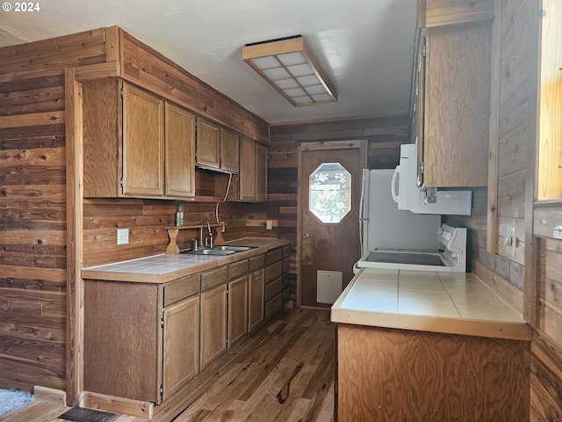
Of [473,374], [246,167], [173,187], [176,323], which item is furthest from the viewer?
[246,167]

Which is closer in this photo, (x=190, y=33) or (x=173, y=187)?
(x=190, y=33)

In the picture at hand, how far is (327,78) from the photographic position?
3.01 meters

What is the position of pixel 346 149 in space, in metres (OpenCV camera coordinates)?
(0.80, -0.76, 4.31)

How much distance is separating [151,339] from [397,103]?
321cm

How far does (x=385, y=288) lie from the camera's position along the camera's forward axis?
1.72 m

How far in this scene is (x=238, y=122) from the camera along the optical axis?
3.80m

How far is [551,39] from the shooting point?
3.32 feet

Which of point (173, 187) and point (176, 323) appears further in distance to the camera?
point (173, 187)

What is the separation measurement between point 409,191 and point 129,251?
2.07 meters

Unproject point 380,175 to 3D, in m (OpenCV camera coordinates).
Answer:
(1.02, -0.37, 3.61)

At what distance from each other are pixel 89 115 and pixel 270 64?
1.29m

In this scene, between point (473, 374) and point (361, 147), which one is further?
point (361, 147)

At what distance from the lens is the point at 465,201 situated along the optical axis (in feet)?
6.83

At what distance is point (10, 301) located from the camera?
2445 millimetres

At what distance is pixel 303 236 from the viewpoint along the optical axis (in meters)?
4.50

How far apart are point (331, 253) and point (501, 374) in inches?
125

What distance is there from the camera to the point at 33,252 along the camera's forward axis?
2.40 metres

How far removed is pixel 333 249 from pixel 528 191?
130 inches

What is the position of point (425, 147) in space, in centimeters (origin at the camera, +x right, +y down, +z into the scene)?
(70, -31, 170)

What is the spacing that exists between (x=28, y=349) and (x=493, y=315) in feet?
9.25

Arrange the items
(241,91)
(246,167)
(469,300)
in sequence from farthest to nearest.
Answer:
(246,167), (241,91), (469,300)

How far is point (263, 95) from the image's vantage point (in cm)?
350
